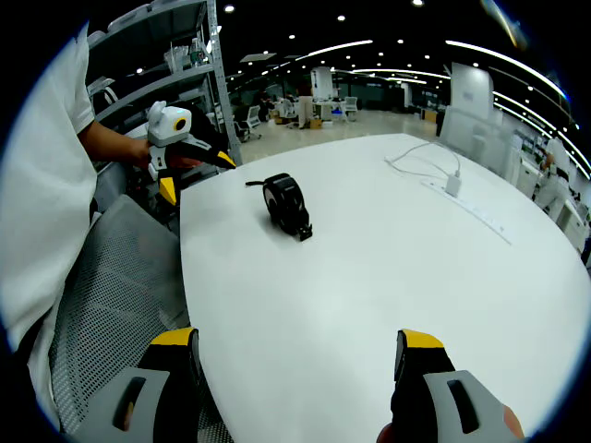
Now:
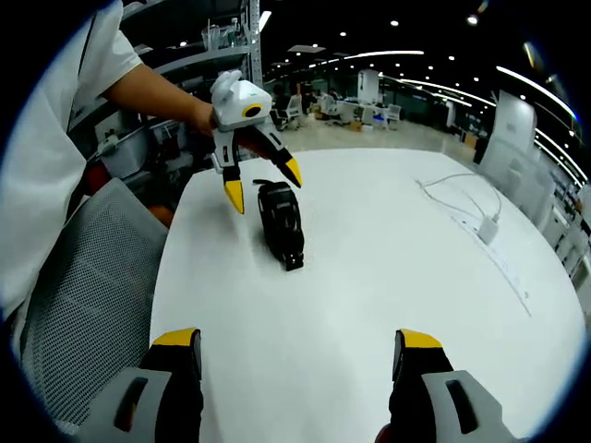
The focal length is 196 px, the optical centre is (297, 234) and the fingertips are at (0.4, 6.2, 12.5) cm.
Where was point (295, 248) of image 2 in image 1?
[302, 222]
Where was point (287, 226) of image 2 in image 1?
[296, 203]
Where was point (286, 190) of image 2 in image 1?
[288, 178]
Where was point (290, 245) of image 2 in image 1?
[298, 222]
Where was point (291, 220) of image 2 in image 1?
[298, 198]
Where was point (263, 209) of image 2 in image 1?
[273, 196]
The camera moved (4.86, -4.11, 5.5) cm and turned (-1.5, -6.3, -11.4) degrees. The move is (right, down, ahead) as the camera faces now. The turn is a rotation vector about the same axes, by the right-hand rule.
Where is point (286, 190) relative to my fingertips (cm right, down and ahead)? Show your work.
Match in image 1: (288, 178)
Lens distortion: small
Corrected for the turn = (288, 178) rotated by (1.5, 6.3, 11.4) degrees = (321, 174)
Parallax in x = 321 − 286 = 35 px
Pixels from centre = 321 − 297 = 24 px
Depth = (focal length × move right − pixels from centre × move ahead) ÷ parallax = (196 × 4.86 − 24 × 5.5) ÷ 35 = (952.56 − 132) ÷ 35 = 820.56 ÷ 35 = 23.4 cm
Right of the camera = (x − centre x) × depth ÷ focal length = (286 − 297) × 23.4 ÷ 196 = -1.3 cm
Down from the camera = (y − centre y) × depth ÷ focal length = (190 − 234) × 23.4 ÷ 196 = -5.3 cm
Offset = (right, down, depth) − fingertips = (-1.3, -5.3, 23.4) − (0.4, 6.2, 12.5) = (-1.7, -11.5, 10.9) cm
Is that point where the fingertips would close? no
